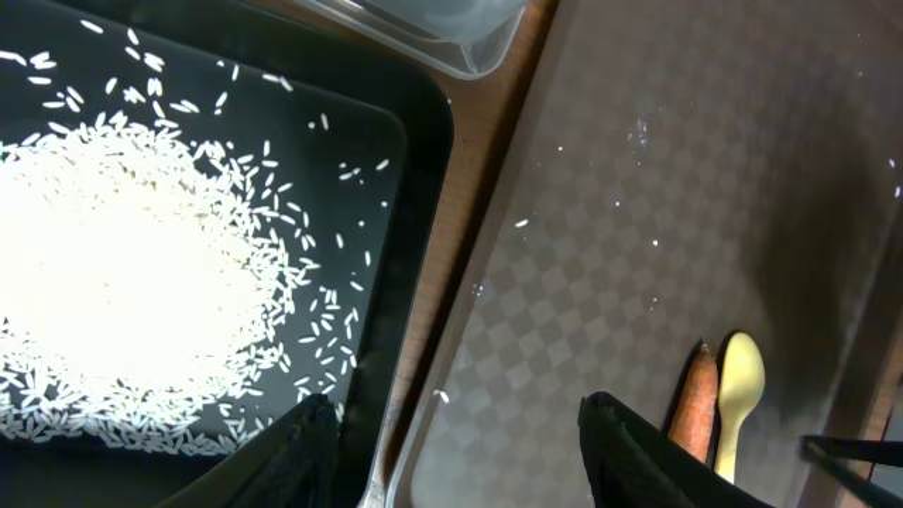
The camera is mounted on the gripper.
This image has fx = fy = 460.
Do I correct left or right to get aligned with the black tray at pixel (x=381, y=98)? Easy: left.
